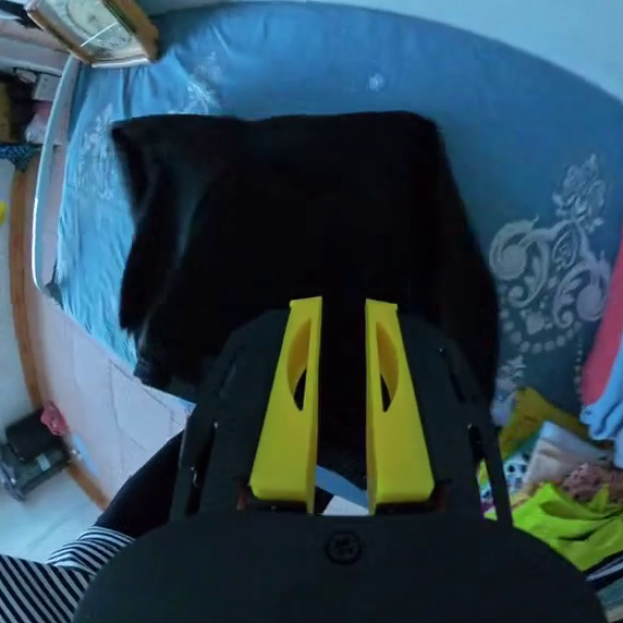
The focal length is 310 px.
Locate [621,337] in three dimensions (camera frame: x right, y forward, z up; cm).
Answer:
(38.3, 25.5, -3.2)

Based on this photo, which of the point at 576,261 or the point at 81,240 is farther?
the point at 81,240

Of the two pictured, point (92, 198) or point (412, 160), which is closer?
point (412, 160)

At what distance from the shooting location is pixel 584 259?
1.023ft

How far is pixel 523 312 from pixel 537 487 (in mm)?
239

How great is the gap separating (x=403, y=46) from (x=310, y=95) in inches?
6.40

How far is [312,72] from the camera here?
405 millimetres

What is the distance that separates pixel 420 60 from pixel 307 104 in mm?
185

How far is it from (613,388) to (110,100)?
118.8 cm

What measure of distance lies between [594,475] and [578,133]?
1.515ft

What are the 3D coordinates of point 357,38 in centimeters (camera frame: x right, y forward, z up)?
(5.9, 36.3, 42.6)

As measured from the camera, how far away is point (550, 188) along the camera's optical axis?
1.017 feet

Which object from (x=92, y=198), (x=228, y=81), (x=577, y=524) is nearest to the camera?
(x=577, y=524)

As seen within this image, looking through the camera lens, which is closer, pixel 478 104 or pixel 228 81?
pixel 478 104

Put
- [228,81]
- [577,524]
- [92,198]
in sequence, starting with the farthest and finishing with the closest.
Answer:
[92,198] > [228,81] > [577,524]

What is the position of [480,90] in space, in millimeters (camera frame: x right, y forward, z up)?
(224, 314, 306)

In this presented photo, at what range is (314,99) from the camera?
41.3 cm

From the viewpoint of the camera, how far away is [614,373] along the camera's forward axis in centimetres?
24.6

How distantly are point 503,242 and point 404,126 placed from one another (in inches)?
8.07

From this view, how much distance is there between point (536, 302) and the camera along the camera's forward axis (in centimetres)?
35.5

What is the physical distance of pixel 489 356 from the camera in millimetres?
389

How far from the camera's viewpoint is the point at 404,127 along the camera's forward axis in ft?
1.15

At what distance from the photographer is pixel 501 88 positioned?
11.84 inches
